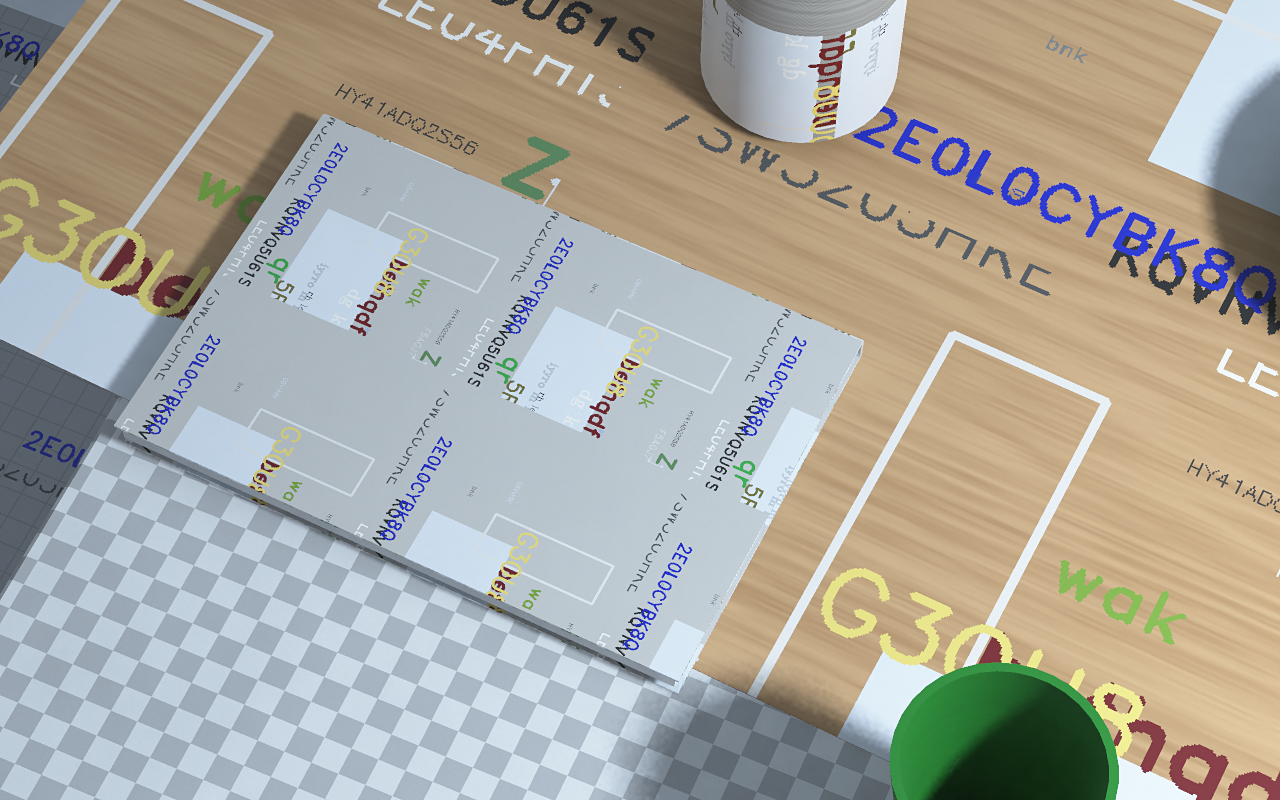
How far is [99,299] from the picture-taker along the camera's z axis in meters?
1.144

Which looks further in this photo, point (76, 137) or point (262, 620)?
point (76, 137)

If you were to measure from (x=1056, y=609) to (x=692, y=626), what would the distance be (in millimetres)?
124

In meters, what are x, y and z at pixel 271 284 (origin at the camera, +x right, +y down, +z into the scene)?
(-0.130, -0.041, 1.136)

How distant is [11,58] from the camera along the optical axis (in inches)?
81.59

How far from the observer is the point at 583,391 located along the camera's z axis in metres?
1.115

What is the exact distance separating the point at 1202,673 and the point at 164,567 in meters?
0.351

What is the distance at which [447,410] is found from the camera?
3.642 ft

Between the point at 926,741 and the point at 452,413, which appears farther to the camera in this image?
the point at 452,413

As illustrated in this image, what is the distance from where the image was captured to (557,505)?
1092 mm

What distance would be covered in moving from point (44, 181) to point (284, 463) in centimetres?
15.6

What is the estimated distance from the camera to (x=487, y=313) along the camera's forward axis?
113.0 cm

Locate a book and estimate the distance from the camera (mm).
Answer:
(495, 399), 1113 mm

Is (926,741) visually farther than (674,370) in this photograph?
No

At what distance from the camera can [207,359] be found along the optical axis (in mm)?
1120

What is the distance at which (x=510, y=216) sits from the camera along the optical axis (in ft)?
3.777

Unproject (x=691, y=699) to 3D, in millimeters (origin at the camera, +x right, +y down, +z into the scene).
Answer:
(17, 99, 1067)

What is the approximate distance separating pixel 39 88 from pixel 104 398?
0.769 meters
